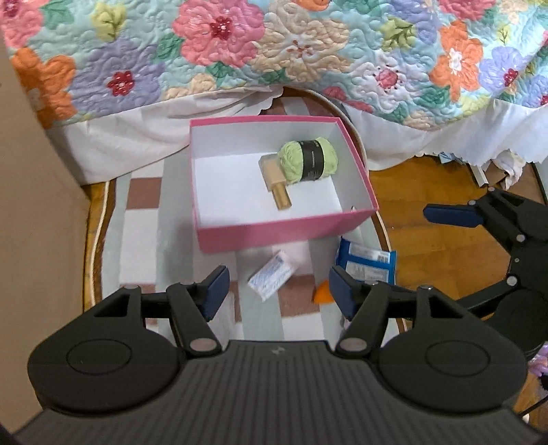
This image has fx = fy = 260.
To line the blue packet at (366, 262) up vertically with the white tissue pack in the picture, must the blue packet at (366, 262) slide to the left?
Yes.
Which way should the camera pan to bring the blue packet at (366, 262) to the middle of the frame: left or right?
Right.
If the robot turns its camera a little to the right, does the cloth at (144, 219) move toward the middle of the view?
No.
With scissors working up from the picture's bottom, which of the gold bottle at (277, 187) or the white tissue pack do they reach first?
The white tissue pack.
